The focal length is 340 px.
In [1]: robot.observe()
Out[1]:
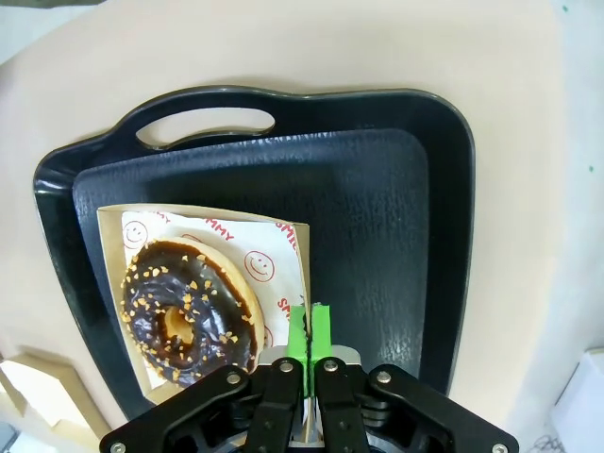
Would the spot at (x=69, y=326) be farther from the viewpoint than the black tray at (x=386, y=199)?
Yep
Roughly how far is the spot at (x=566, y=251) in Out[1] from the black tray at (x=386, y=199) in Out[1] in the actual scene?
138 mm
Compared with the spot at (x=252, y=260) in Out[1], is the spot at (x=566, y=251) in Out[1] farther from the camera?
Yep
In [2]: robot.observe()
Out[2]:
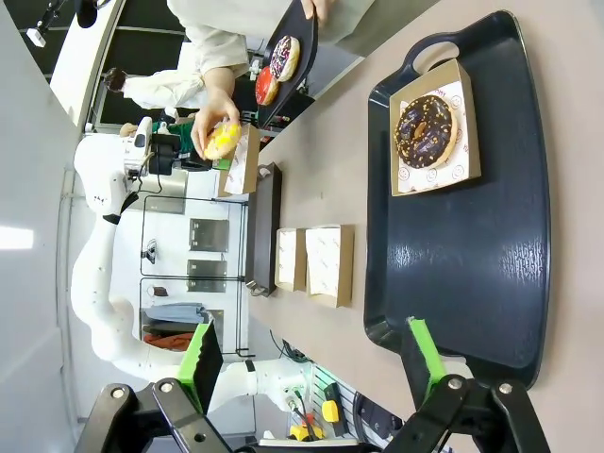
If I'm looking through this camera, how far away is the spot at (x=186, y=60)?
2930 mm
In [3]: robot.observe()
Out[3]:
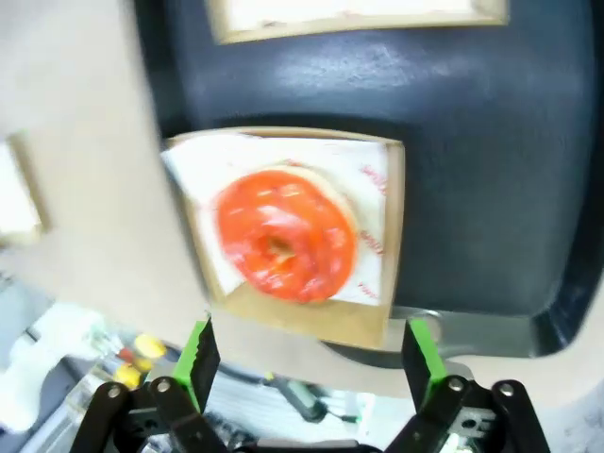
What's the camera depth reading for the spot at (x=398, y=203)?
167 mm
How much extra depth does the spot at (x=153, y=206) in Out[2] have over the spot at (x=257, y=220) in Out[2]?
2774 mm
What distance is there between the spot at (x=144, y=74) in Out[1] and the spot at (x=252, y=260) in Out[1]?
138 mm
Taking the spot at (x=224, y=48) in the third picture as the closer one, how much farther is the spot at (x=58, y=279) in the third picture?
257 mm
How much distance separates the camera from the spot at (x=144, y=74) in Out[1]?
182 mm
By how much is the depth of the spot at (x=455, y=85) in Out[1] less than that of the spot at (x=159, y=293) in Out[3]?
176 mm
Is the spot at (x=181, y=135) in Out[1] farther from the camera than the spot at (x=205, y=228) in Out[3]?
Nope
